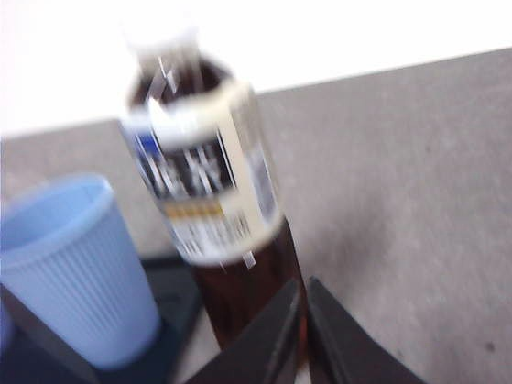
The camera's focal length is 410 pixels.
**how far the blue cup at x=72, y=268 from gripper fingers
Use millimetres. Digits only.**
171

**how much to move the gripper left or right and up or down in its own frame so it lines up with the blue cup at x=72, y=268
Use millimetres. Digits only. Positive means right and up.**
(-129, -52)

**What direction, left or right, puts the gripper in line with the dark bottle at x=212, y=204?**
left

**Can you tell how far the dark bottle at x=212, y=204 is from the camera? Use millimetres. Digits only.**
187

